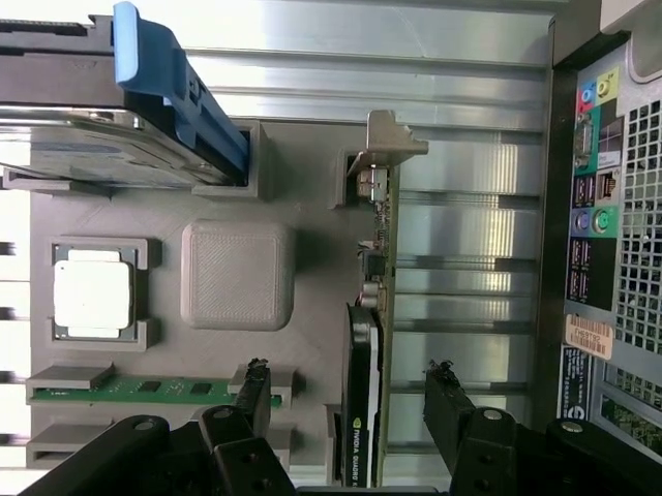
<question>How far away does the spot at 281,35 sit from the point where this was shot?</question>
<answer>242 millimetres</answer>
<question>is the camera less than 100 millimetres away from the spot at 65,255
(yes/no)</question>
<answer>No</answer>
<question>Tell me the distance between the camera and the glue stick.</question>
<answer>The camera can't see the glue stick from here.</answer>
